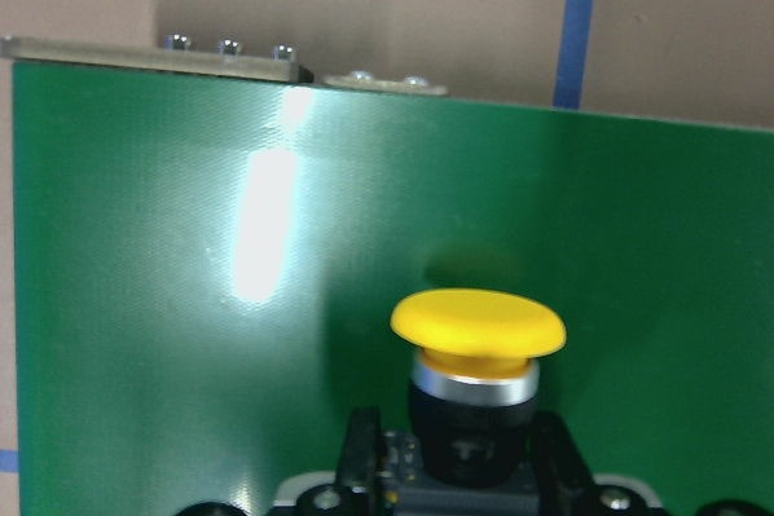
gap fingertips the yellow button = 39 millimetres
